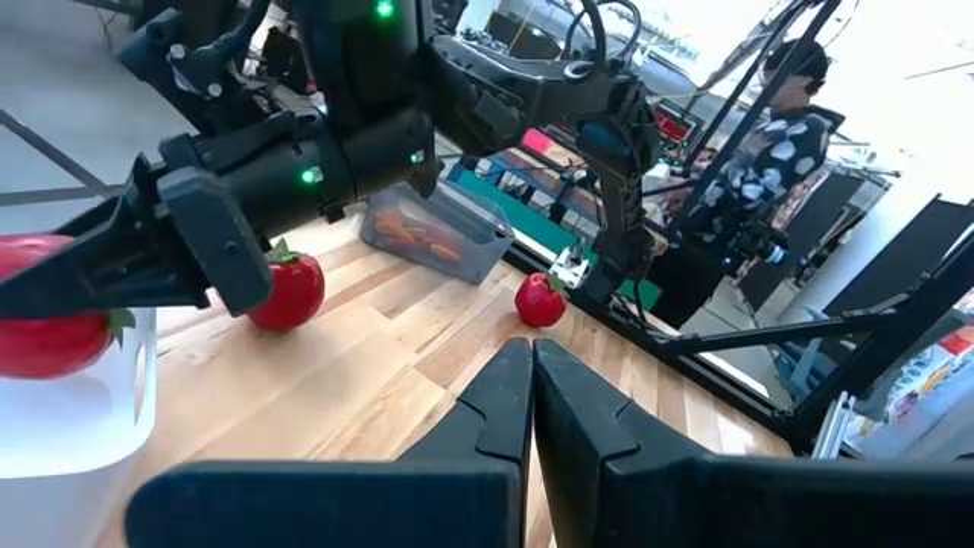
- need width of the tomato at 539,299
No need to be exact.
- Approx. 0.06 metres.
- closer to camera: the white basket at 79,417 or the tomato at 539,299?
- The white basket.
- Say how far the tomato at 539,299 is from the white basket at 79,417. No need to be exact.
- Approx. 0.46 metres.
